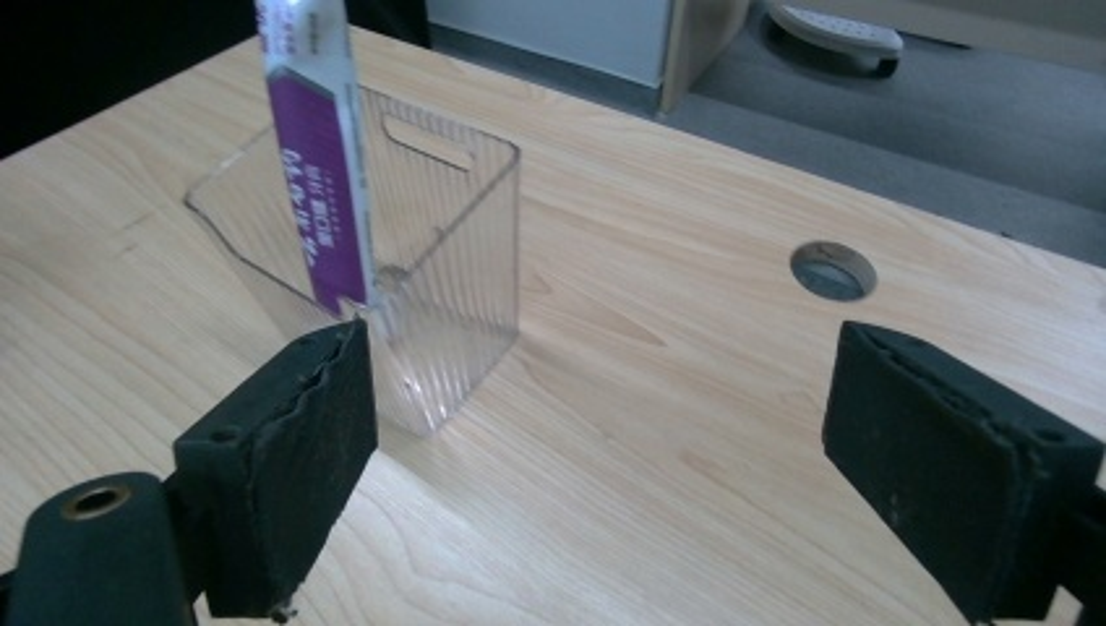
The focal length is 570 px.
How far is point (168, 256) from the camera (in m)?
0.354
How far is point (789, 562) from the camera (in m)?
0.235
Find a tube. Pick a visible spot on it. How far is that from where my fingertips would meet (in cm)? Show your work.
Where the fingertips would meet: pixel (596, 345), depth ≈ 11.2 cm
Tube: pixel (316, 157), depth ≈ 24.7 cm
Ahead = object depth - fingertip depth = 24.7 - 11.2 = 13.5 cm
Right of the fingertips ≈ -11.1 cm
Down from the fingertips ≈ -7.4 cm
Total distance = √(ahead² + right² + down²) = √(13.5² + (-11.1)² + (-7.4)²) = 19.0 cm
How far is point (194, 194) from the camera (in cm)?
22.5
